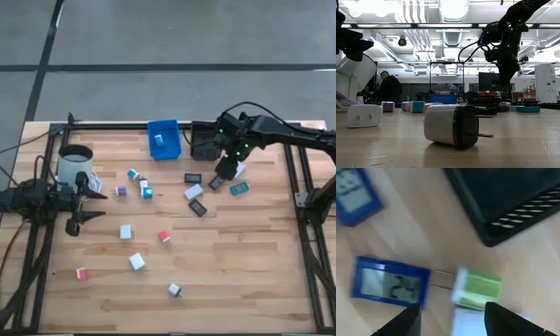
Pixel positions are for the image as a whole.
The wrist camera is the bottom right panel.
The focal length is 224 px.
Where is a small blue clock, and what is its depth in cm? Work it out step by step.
Position in the image: (390, 283)
Edges: (353, 275), (427, 289)
Apparent size = √((427 − 353)² + (289 − 275)²) = 75 px
Physical size ≈ 6.3 cm
Depth = focal length × physical size ÷ apparent size = 224 × 6.3 ÷ 75 = 18.8 cm
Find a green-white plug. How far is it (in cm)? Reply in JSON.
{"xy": [476, 288], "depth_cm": 17.3}
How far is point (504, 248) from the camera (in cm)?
19.3
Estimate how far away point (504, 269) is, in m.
0.196
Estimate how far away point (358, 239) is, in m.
0.194
